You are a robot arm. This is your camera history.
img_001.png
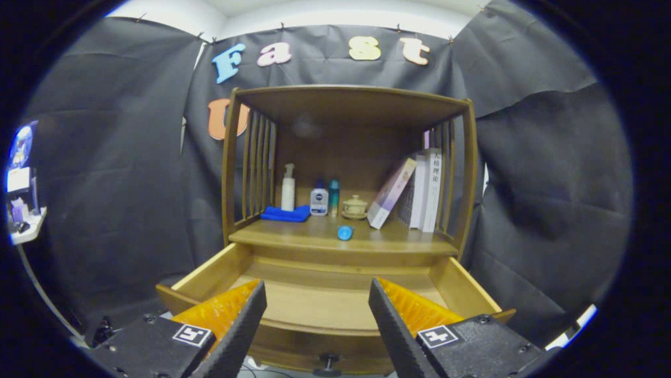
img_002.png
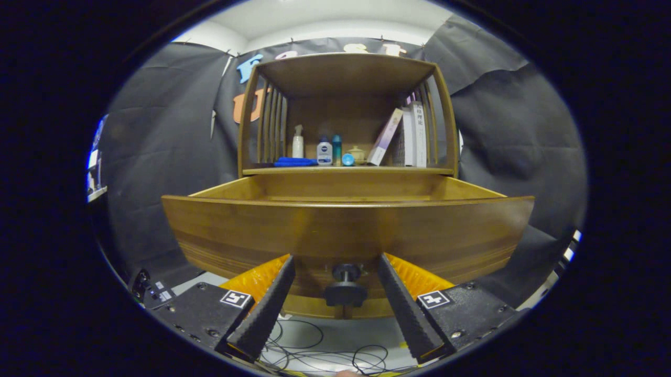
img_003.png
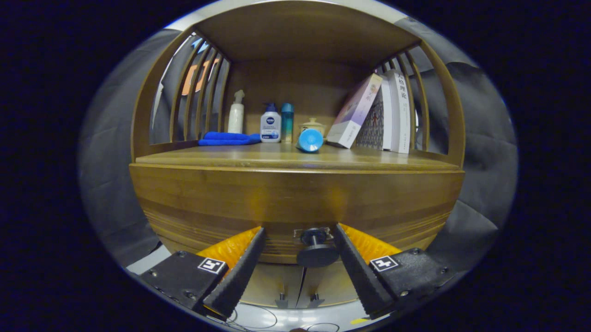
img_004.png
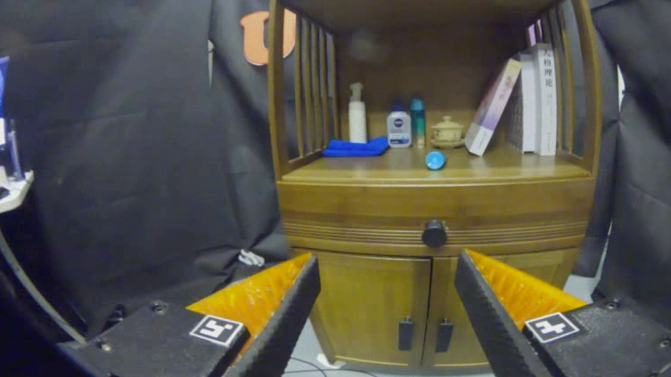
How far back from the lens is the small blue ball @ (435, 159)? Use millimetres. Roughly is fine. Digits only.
470
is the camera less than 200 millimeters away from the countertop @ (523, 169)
No
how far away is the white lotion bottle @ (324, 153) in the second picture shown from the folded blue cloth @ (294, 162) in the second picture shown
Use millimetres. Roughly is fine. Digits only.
147
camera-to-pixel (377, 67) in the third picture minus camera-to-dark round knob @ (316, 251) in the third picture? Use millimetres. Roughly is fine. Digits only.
254
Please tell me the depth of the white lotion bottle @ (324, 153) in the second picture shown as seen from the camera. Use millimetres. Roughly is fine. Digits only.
648
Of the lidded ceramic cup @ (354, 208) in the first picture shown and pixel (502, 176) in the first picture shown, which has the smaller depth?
lidded ceramic cup @ (354, 208) in the first picture shown
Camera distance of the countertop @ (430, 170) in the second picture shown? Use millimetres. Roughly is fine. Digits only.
348
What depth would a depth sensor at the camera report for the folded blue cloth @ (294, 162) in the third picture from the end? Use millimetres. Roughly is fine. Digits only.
557
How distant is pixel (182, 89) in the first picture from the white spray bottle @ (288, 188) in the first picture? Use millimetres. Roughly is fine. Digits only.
1071
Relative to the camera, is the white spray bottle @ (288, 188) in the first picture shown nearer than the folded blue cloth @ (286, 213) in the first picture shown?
No
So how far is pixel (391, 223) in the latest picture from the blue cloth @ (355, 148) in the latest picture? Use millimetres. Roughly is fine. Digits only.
261
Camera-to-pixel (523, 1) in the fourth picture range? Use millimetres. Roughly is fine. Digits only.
355
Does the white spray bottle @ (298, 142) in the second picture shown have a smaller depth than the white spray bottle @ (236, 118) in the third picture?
No
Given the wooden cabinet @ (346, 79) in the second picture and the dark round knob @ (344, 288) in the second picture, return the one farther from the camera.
wooden cabinet
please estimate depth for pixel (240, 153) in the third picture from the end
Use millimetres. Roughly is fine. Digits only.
361
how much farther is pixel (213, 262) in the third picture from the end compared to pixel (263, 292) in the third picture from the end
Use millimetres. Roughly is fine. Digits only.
78
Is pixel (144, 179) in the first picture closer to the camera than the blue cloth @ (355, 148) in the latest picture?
No
